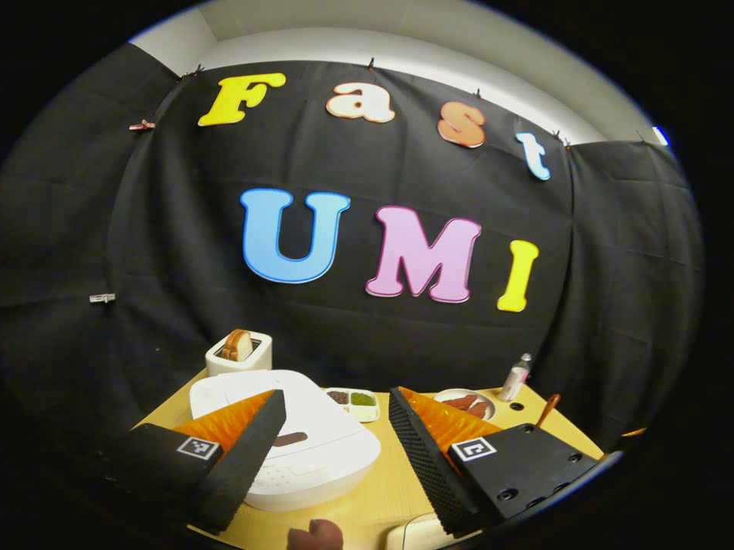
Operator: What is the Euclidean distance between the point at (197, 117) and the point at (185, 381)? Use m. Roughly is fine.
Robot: around 1.16m
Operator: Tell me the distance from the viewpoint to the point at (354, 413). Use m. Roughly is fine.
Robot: around 0.56m
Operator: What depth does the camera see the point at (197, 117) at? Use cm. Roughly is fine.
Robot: around 56cm
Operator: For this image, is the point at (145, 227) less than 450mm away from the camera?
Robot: no
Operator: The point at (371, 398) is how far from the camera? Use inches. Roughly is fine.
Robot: around 26in
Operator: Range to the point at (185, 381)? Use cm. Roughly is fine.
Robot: around 65cm
